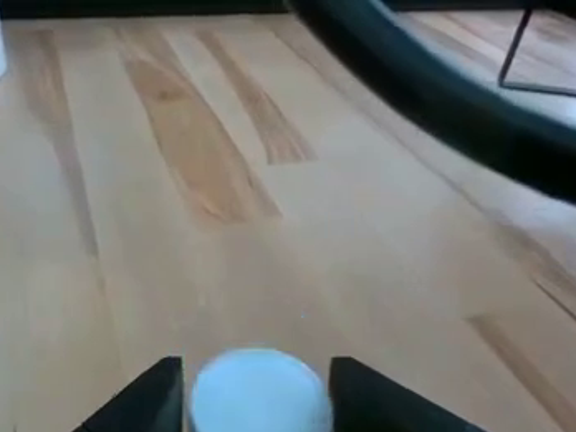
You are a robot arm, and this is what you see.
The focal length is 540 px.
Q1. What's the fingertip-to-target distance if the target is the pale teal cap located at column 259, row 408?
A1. 1.2 cm

